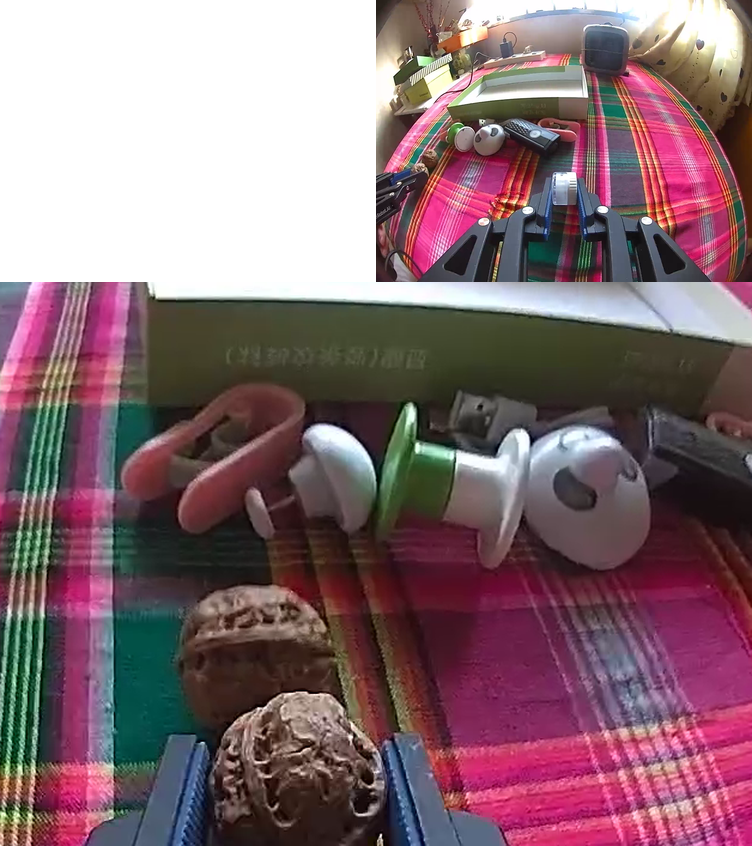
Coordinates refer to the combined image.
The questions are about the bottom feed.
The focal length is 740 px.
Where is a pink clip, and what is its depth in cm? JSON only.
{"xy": [220, 462], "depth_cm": 17.0}
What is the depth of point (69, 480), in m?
0.184
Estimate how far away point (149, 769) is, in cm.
13.5
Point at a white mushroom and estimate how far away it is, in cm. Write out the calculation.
Location: (333, 471)
Edge pixels: (289, 470), (355, 531)
Apparent span = √((355 − 289)² + (531 − 470)²) = 90 px
Actual span ≈ 2.1 cm
Distance = focal length × actual span ÷ apparent span = 740 × 2.1 ÷ 90 = 17.3 cm
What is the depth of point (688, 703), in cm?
15.9
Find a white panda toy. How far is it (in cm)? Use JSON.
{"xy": [591, 497], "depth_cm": 17.9}
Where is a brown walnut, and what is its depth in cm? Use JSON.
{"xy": [297, 809], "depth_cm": 10.3}
